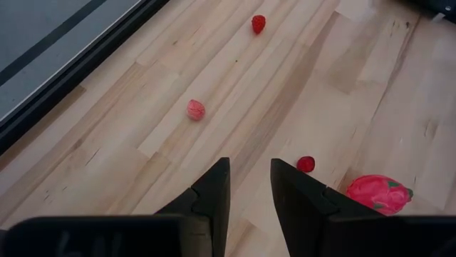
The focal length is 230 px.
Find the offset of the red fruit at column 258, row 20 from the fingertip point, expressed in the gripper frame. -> To get to the red fruit at column 258, row 20: 3.7 centimeters to the right, 9.7 centimeters up and 32.2 centimeters forward.
